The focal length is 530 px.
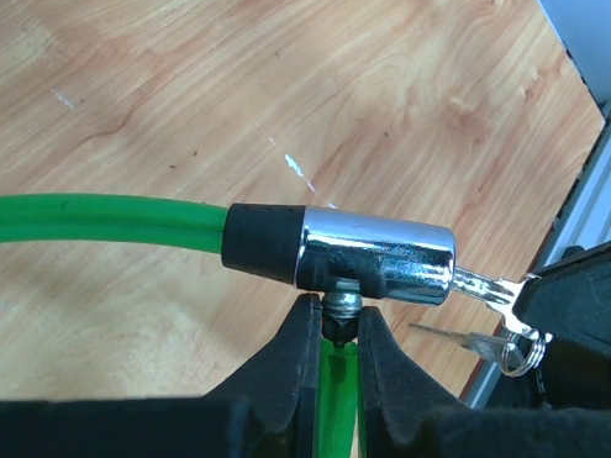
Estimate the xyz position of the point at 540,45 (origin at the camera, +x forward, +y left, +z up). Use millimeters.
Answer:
(433, -195, 153)

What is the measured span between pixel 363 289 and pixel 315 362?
0.036 meters

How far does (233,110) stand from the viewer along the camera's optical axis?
27.6 cm

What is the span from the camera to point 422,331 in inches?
12.61

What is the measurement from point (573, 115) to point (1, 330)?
0.441 metres

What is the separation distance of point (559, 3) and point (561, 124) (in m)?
0.152

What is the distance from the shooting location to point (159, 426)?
3.4 cm

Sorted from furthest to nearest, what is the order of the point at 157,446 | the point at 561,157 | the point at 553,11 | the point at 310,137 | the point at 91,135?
the point at 553,11
the point at 561,157
the point at 310,137
the point at 91,135
the point at 157,446

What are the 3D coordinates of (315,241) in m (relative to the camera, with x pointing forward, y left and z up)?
(0.129, -0.003, -0.003)

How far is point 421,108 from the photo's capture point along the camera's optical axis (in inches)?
13.70

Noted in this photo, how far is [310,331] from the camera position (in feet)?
0.380

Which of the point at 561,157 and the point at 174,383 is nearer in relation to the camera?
the point at 174,383

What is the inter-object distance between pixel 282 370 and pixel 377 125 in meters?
0.254

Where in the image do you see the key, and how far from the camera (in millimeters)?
(485, 293), 147 millimeters

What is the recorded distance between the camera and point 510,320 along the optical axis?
14.9 centimetres

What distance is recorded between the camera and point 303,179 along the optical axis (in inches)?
11.48

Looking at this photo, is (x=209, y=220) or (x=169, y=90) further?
(x=169, y=90)

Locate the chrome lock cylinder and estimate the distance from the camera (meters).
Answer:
(377, 253), 0.128 meters

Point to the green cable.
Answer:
(58, 221)

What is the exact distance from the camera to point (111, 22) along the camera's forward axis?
0.250 m

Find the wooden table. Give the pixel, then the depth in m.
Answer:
(120, 70), 0.249 m
